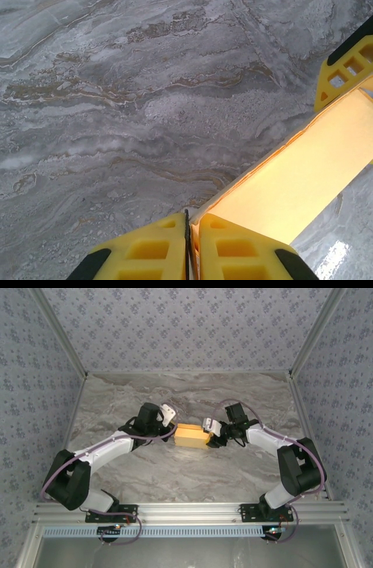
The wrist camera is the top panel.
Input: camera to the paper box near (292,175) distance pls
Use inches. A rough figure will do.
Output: 5 inches.
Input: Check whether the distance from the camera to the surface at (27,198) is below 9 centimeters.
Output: No.
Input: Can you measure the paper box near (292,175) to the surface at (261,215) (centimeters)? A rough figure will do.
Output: 3 centimeters.
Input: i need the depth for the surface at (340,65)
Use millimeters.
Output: 151 millimeters.
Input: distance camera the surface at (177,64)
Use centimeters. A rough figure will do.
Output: 29 centimeters.
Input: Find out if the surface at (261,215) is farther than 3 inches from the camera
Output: Yes.
